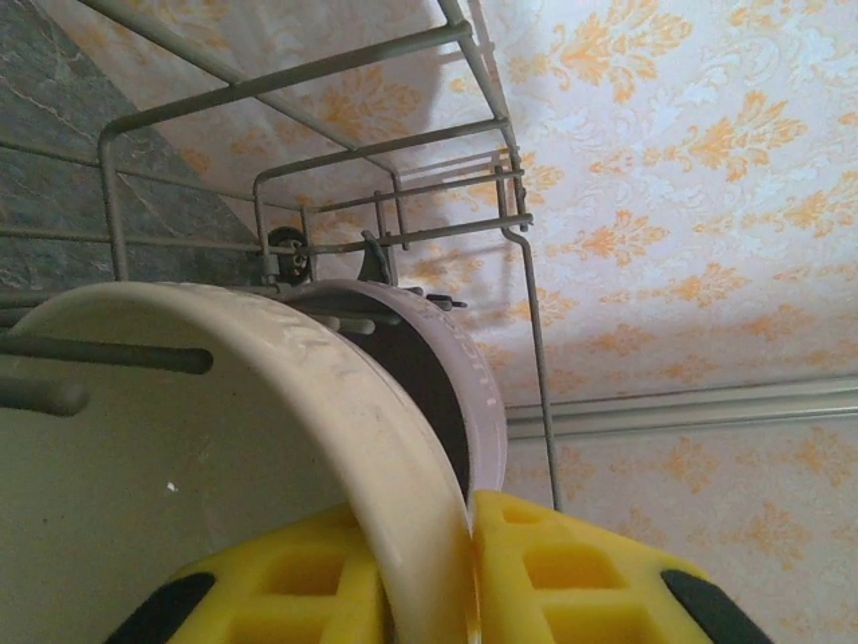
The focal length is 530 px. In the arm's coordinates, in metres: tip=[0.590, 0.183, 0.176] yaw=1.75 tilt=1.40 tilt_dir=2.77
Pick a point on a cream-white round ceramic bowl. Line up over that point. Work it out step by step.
Cream-white round ceramic bowl: pixel (177, 466)
Where the gripper would land: (48, 539)
Gap right in the picture ~ 0.015 m
Gap up in the picture ~ 0.019 m
Picture right, in the arm's axes = (cos(yaw), sin(yaw)) = (cos(1.75), sin(1.75)) = (-0.178, 0.984)
Picture up, in the arm's axes = (-sin(yaw), cos(yaw)) = (-0.984, -0.178)
Move = gap right * picture right + gap up * picture up = 0.015 * (-0.178, 0.984) + 0.019 * (-0.984, -0.178) = (-0.021, 0.011) m
New position = tip + move = (0.590, 0.183) + (-0.021, 0.011) = (0.569, 0.194) m
Length of the move = sqrt((-0.021)**2 + 0.011**2) = 0.024 m
Lined up already (within 0.02 m)? 0.024 >= 0.02, so no
